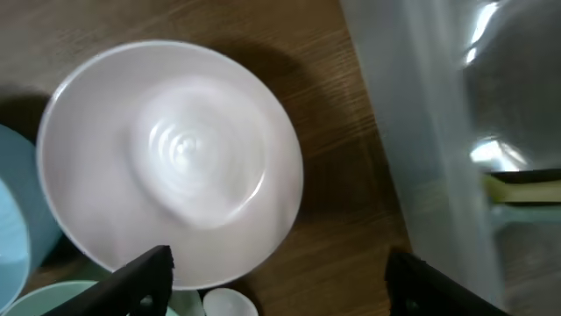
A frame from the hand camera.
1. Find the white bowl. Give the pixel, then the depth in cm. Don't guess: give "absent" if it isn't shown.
171,162, 17.7 cm
